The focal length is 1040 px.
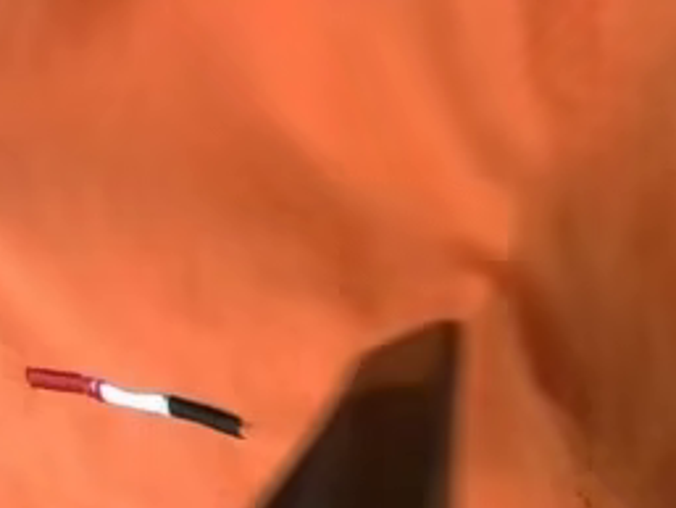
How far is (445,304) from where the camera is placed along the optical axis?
11.2 cm

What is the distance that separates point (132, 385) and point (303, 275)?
0.034 m

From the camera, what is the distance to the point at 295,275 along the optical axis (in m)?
0.123

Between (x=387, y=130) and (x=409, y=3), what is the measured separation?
0.014 m

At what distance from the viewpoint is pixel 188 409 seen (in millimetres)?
140

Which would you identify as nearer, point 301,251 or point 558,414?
point 558,414

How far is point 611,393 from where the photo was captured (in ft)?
0.297

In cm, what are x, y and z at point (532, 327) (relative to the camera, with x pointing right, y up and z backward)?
(1.9, -0.7, -10.2)

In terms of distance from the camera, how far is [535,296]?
10.1 cm

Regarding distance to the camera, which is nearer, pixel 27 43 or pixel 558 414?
pixel 558 414

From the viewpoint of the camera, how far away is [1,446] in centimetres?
17.3

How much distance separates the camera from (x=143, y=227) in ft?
0.434

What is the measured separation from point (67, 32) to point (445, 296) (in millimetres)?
57

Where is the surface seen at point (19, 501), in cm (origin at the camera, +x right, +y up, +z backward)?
(-5.1, -4.0, -17.6)

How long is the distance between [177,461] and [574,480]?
6.7cm

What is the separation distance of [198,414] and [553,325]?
0.058 meters

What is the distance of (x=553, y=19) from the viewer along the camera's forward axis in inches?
3.82

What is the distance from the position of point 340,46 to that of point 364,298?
0.092 feet

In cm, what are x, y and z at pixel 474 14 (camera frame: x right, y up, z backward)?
(1.3, 2.4, -10.2)

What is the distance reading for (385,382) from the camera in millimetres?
87

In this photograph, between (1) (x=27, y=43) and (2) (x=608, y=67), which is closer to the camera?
(2) (x=608, y=67)
